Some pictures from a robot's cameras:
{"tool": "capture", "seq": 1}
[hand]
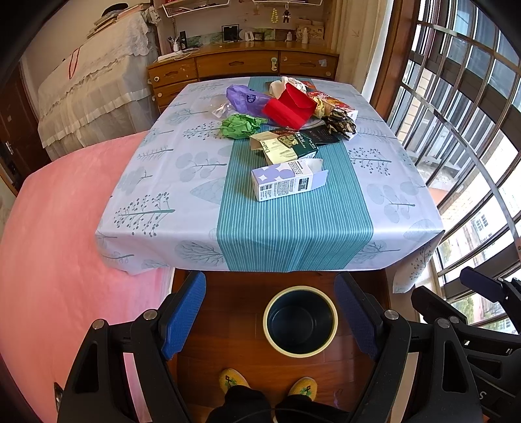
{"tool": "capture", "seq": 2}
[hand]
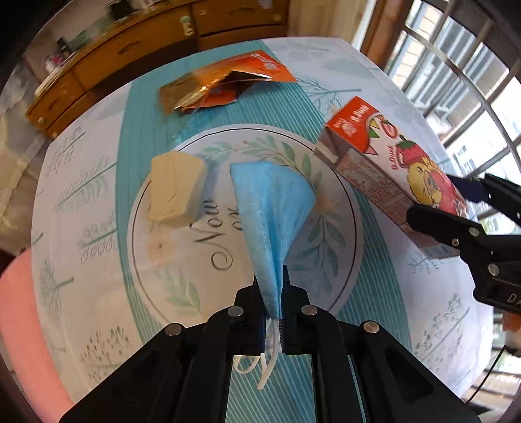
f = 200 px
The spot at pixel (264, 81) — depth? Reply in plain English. I'd estimate 170 millimeters.
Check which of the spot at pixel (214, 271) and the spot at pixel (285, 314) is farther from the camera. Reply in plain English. The spot at pixel (214, 271), I'd say.
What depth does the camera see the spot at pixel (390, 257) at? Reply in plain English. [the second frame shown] Depth: 128 millimeters.
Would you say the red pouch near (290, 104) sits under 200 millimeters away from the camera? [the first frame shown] No
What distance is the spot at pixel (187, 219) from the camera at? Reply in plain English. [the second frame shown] It's about 128 millimeters away.
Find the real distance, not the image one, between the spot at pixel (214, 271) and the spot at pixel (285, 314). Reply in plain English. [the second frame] About 64 millimeters.
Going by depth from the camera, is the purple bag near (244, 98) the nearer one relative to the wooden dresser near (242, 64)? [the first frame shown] Yes
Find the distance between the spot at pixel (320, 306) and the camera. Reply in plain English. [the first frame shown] Somewhere near 670 millimeters.
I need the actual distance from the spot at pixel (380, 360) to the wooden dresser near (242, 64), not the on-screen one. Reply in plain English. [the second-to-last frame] Roughly 1311 millimeters in a straight line.
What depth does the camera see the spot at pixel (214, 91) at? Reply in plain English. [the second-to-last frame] The spot at pixel (214, 91) sits about 549 millimeters away.
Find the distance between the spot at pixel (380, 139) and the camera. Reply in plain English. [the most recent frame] Its depth is about 92 millimeters.
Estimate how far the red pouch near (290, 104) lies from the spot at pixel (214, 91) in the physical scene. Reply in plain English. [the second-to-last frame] Around 320 millimeters, point to point.
